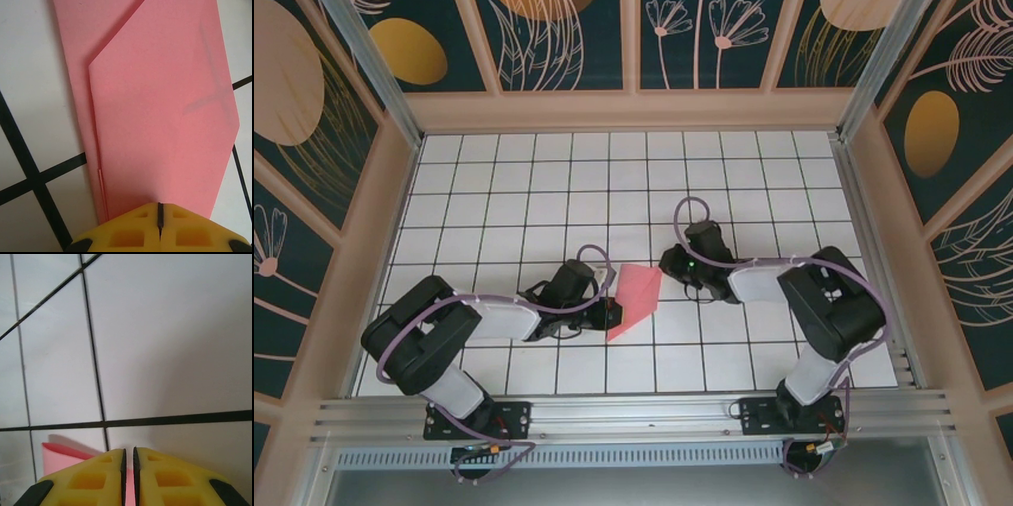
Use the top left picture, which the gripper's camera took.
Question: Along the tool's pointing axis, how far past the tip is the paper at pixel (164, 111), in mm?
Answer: 27

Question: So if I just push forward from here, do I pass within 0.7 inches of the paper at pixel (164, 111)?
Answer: Nope

